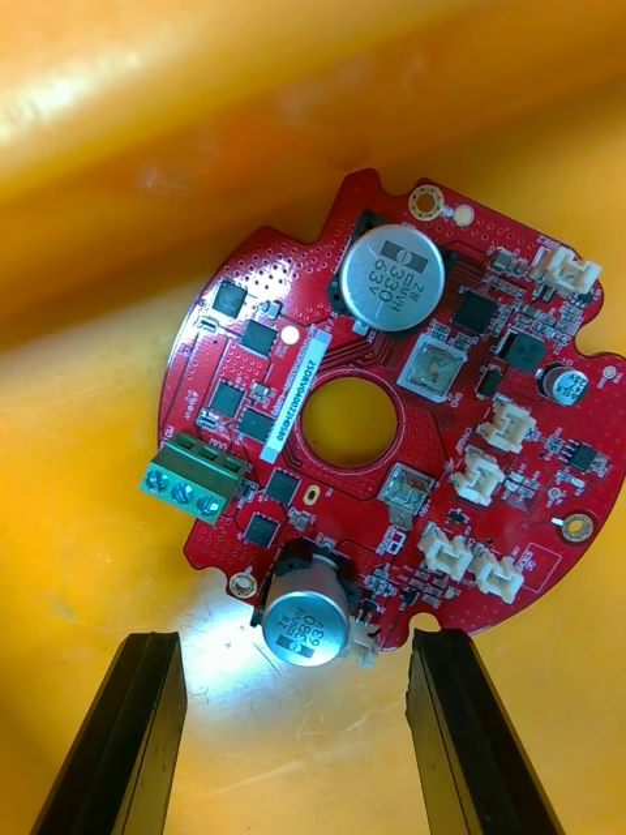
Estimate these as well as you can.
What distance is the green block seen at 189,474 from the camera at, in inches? About 3.6 inches from the camera.
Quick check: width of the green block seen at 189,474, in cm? Close to 1.5 centimetres.
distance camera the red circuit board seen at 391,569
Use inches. Looks like 4.2 inches.
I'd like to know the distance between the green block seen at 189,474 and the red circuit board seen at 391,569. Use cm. Approximately 4.6 centimetres.
